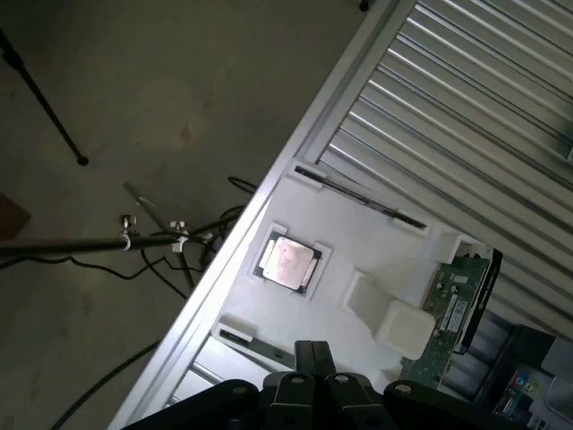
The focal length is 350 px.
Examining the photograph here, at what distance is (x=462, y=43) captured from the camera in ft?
1.207

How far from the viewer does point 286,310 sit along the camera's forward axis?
34.4cm

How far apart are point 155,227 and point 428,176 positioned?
103.4cm

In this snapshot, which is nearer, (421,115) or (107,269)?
(421,115)

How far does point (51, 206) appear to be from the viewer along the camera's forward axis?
1218mm

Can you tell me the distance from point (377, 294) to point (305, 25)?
48.99 inches

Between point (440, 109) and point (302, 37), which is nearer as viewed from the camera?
point (440, 109)

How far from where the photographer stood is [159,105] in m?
1.244

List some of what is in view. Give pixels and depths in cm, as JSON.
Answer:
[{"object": "square silver processor chip", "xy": [286, 262], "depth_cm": 33.3}, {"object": "slatted table", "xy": [483, 117], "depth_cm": 36.4}]

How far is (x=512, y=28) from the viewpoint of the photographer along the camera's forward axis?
0.366 m

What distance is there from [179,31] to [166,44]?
6.5 cm

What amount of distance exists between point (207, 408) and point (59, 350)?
1381mm

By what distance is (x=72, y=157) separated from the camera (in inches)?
48.39

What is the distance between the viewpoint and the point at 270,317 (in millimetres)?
343

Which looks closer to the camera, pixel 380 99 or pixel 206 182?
pixel 380 99

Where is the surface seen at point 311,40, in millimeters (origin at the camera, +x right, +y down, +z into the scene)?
(90, -635, 1248)

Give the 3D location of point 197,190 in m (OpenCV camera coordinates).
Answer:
(-0.304, -0.099, 1.212)

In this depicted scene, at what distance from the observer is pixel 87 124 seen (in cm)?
123.8
